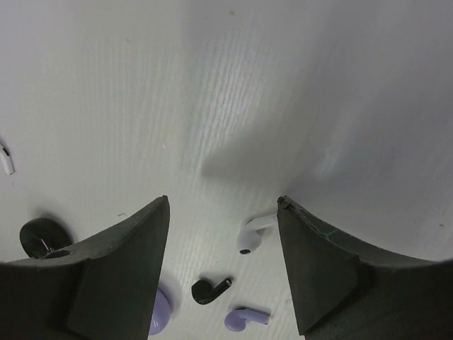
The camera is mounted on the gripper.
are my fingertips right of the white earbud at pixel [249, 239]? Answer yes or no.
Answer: No
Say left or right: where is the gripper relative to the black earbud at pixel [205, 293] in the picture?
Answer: Right
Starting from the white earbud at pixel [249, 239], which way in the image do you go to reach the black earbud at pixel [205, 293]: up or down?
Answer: Down
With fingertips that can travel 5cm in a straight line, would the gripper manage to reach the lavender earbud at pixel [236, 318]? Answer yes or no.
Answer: No
